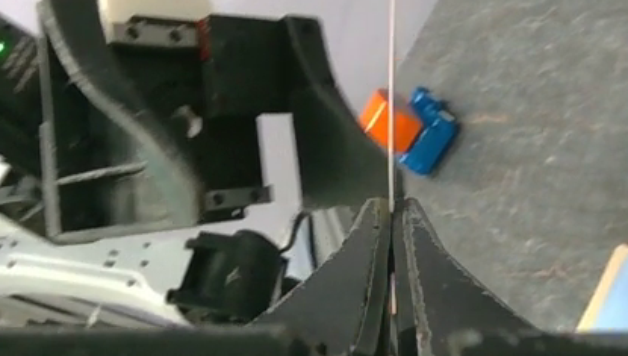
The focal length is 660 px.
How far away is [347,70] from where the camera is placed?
807 mm

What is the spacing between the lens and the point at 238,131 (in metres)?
0.333

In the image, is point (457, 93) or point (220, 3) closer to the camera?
point (457, 93)

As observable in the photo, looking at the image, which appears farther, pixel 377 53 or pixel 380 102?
pixel 377 53

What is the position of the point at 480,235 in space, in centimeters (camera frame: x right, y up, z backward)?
(12.1, -4.2, -46.6)

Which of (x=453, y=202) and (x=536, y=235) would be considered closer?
(x=536, y=235)

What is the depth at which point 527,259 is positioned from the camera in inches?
15.85

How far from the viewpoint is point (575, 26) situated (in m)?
0.453

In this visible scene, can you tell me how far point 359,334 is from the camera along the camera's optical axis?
75 millimetres

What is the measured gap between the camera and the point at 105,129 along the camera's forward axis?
26.5cm

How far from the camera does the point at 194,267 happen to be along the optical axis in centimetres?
55.5

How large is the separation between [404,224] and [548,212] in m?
0.308

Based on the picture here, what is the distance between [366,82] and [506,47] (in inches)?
11.64

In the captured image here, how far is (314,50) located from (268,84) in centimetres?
2.8

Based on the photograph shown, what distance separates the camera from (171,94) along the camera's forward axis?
1.045ft

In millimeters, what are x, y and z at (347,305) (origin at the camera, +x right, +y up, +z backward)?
(5, -16, -87)

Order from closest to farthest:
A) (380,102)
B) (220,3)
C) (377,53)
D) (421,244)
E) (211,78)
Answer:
(421,244), (211,78), (380,102), (220,3), (377,53)

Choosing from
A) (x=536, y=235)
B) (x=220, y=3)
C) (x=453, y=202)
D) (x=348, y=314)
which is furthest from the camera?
(x=220, y=3)

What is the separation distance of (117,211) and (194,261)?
30.5 centimetres

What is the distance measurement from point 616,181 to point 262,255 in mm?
302

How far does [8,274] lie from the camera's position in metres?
0.575

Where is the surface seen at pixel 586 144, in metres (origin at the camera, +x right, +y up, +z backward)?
(0.171, 0.021, -0.392)

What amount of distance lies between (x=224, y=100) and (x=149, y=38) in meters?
0.044
